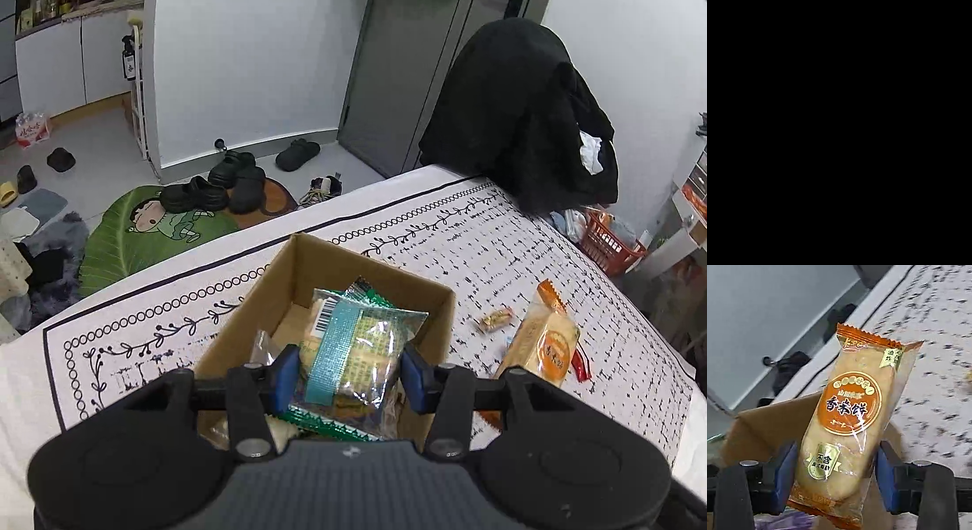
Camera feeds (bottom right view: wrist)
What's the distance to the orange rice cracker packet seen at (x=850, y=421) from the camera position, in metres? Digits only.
0.135
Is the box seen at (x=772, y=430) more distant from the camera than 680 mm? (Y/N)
N
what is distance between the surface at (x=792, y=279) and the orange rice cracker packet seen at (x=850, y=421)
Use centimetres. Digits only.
142.6
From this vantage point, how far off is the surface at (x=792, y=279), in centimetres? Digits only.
144.4
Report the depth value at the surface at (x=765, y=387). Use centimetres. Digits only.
145.1
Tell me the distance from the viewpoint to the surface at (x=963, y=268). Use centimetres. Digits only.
45.3
